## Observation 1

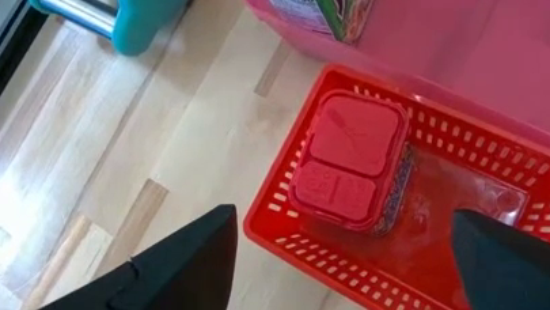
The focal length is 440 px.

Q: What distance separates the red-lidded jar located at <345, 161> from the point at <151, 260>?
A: ~148 mm
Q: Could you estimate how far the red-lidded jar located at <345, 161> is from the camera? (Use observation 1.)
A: ~214 mm
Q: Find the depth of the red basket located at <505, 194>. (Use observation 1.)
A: ~260 mm
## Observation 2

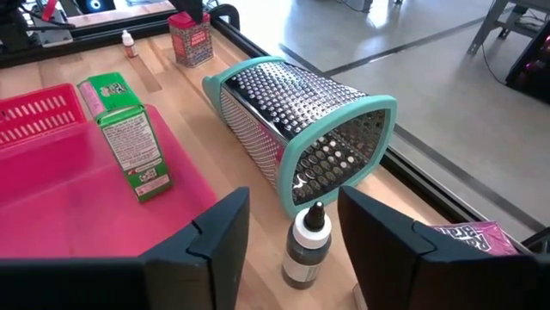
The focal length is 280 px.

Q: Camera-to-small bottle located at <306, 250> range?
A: ~208 mm
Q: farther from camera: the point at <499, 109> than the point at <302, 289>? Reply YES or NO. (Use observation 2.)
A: YES
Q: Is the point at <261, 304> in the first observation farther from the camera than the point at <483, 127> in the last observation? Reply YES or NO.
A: NO
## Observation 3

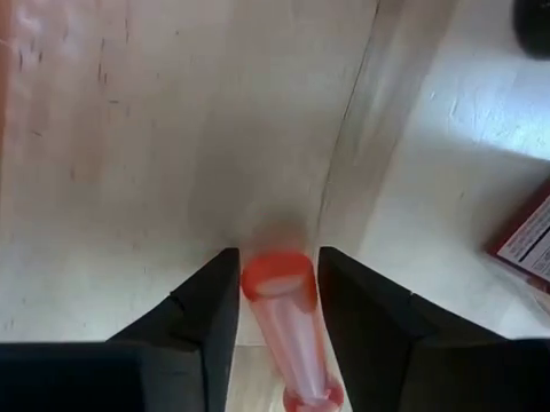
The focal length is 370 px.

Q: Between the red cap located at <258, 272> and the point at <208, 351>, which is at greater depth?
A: the red cap located at <258, 272>
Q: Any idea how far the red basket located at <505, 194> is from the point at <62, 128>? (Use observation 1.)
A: ~349 mm
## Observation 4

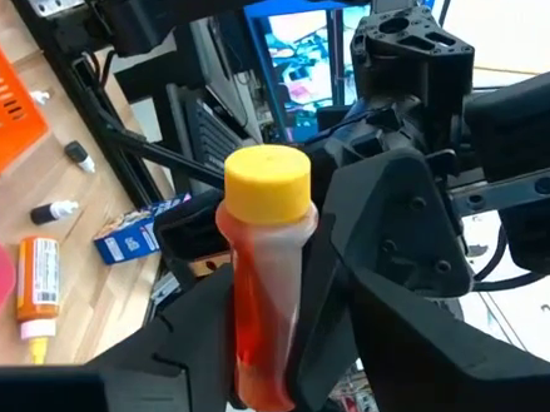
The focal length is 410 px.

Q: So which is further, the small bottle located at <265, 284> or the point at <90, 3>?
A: the point at <90, 3>
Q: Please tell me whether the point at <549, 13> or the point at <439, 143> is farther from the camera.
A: the point at <549, 13>
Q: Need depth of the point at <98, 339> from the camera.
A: ~467 mm
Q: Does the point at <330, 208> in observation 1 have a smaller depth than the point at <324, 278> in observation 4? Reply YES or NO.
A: NO
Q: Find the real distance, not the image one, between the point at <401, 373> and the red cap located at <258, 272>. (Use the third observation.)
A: ~49 mm
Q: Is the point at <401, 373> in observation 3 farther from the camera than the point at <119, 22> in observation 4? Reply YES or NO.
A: NO
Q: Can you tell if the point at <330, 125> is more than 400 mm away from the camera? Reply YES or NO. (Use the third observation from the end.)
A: NO
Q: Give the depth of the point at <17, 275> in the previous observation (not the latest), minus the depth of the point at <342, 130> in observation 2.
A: -268 mm
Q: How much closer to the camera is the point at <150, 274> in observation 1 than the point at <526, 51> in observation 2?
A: 1980 mm
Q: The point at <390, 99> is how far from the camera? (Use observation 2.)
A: ~278 mm
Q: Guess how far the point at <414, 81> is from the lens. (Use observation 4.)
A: ~244 mm
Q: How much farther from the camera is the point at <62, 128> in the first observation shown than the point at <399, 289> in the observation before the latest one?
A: 307 mm
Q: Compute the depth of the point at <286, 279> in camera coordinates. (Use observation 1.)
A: ~297 mm
